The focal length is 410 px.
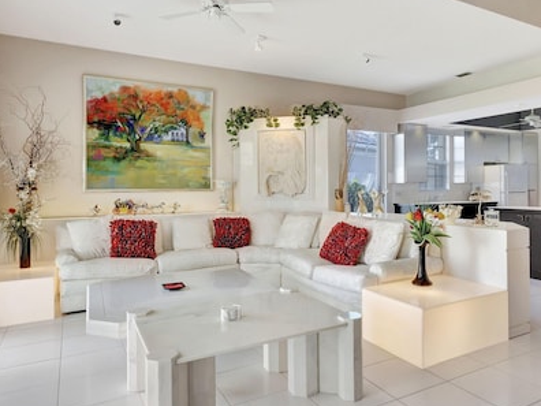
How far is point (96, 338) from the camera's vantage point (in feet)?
11.7

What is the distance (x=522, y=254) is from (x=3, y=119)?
18.3ft

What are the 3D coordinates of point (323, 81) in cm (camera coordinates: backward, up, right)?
(-657, 201, 88)

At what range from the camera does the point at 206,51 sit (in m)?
5.15

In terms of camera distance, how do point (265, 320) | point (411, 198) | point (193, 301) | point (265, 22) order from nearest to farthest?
point (265, 320) < point (193, 301) < point (265, 22) < point (411, 198)

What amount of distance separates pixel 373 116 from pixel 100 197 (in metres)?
4.42

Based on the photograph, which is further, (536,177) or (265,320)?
(536,177)

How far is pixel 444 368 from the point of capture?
9.21ft

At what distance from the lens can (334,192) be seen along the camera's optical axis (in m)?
5.56

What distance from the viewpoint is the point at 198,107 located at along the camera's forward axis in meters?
5.78

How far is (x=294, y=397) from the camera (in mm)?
2499

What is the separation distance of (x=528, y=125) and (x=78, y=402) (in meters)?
8.08

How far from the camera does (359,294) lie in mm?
3553

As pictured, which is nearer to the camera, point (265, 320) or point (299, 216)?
point (265, 320)

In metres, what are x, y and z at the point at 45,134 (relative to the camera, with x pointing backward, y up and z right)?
(-5.04, 0.82, -2.66)

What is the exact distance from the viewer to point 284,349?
2908 millimetres

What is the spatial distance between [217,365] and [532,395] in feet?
6.72

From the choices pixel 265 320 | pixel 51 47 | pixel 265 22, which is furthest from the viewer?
pixel 51 47

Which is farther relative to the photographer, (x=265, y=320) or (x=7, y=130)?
(x=7, y=130)

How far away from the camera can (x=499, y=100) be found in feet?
17.3

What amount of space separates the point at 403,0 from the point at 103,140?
3884 millimetres

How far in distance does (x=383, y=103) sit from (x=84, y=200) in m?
5.09

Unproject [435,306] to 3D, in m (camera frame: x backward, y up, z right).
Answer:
(-2.89, -0.75, 1.20)
